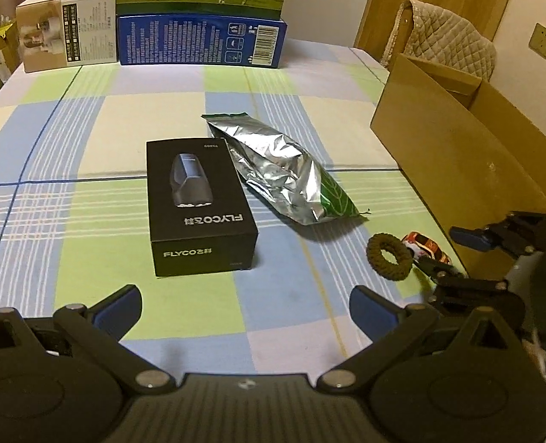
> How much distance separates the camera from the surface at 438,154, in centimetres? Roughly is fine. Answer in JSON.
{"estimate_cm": 33}
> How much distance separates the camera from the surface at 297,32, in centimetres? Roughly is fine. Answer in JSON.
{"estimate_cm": 108}
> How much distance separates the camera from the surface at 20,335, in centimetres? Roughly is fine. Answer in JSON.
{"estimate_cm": 6}
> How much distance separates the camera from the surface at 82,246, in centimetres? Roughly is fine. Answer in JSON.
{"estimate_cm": 24}
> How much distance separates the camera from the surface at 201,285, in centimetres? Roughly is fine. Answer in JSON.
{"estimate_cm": 24}
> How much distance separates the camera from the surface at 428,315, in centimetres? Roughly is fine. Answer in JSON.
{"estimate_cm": 9}
